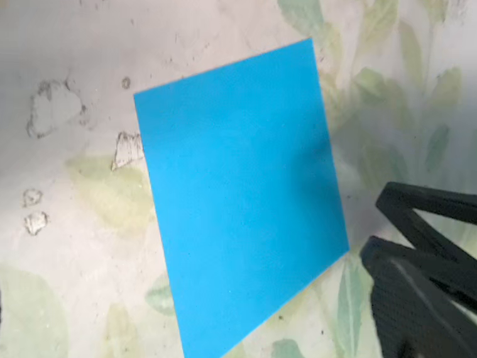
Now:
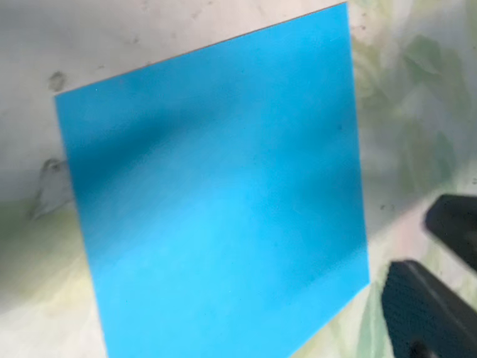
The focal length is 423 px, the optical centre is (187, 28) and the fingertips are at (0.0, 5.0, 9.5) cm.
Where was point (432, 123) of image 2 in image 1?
[382, 134]
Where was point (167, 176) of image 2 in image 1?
[197, 152]
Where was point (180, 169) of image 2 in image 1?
[205, 147]
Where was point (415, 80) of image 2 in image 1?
[365, 100]
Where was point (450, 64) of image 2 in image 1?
[393, 90]
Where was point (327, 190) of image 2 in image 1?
[308, 175]
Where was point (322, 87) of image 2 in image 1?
[298, 98]
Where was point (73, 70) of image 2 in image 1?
[135, 76]
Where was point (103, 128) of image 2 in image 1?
[160, 116]
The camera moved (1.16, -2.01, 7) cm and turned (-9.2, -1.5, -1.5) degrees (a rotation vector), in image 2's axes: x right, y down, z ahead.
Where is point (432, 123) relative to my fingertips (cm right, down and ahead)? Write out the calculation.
Match in image 1: (382, 134)
Lens distortion: small
With the camera's turn undone = (382, 134) rotated by (9.2, 1.5, 1.5) degrees = (388, 70)
Shift in y = 70 - 123 = -53 px
Pixels from centre = 70 - 28 = 42 px
Depth = (focal length · move down - pixels from centre · move ahead) / shift = (423 · (-2.01) - 42 · 7) / (-53) = (-850.23 - 294) / (-53) = -1144.23 / (-53) = 21.6 cm
Right of the camera ≈ 12.6 cm
Down from the camera ≈ 4.4 cm
Offset = (right, down, depth) - fingertips = (12.6, 4.4, 21.6) - (0.0, 5.0, 9.5) = (12.6, -0.6, 12.1) cm
Between the fingers? no
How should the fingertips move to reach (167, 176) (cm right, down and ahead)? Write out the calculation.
Match in image 1: (197, 152)
Lens distortion: small
With the camera's turn undone = (197, 152) rotated by (9.2, 1.5, 1.5) degrees = (205, 81)
Shift in y = 81 - 176 = -95 px
Pixels from centre = 81 - 28 = 53 px
Depth = (focal length · move down - pixels from centre · move ahead) / shift = (423 · (-2.01) - 53 · 7) / (-95) = (-850.23 - 371) / (-95) = -1221.23 / (-95) = 12.9 cm
Right of the camera ≈ -0.6 cm
Down from the camera ≈ 4.2 cm
Offset = (right, down, depth) - fingertips = (-0.6, 4.2, 12.9) - (0.0, 5.0, 9.5) = (-0.6, -0.8, 3.4) cm
Between the fingers? no
